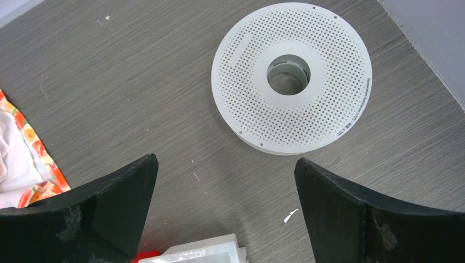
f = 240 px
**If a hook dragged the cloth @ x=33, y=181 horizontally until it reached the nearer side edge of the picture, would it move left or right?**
Left.

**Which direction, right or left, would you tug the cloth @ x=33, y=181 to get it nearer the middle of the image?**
Right.

